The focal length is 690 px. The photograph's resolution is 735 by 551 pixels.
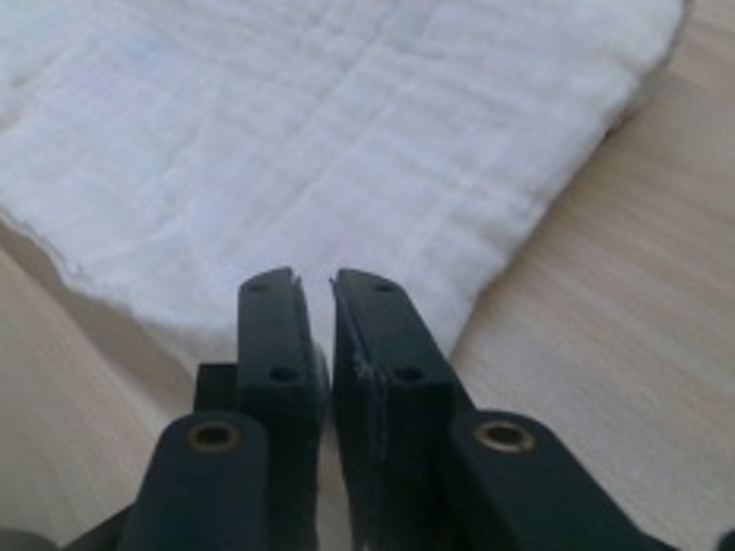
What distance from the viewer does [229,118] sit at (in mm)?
175

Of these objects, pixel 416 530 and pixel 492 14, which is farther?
pixel 492 14

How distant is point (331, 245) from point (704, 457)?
74mm

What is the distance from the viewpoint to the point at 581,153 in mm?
143

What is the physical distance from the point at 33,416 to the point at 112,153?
73 mm

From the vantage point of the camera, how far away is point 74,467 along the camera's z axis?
129 mm

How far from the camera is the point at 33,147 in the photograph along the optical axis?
17.7cm

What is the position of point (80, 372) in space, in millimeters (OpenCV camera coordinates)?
(-62, 21, 141)

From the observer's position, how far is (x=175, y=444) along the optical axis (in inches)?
2.60

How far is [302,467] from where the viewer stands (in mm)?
77

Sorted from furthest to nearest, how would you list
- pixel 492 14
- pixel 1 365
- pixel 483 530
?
pixel 492 14, pixel 1 365, pixel 483 530

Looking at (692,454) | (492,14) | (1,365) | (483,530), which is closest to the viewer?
(483,530)

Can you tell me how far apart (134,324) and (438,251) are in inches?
2.61

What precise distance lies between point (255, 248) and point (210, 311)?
23mm

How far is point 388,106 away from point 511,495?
0.121 meters

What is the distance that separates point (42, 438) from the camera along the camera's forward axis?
133mm

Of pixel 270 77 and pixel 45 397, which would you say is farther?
pixel 270 77

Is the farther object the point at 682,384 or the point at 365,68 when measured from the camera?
the point at 365,68

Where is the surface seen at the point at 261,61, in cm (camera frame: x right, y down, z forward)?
(-2.9, -5.7, 18.2)

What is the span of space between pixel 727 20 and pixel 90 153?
15.9 cm

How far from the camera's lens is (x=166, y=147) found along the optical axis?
0.568 ft

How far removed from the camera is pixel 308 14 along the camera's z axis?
18.6cm

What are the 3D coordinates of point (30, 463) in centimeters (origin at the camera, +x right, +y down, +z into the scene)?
(-6.8, 3.8, 13.1)
